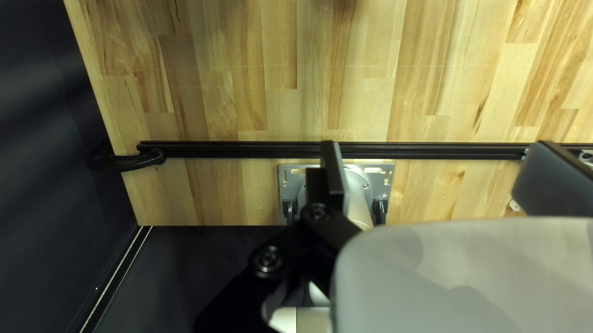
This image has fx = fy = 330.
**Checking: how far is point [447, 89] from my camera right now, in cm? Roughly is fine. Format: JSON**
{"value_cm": 46}

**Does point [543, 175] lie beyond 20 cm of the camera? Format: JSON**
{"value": false}

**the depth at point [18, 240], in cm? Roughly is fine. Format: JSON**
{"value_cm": 48}

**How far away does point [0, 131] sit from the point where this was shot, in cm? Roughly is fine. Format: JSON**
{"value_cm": 43}

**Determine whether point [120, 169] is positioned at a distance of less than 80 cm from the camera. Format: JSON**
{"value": true}

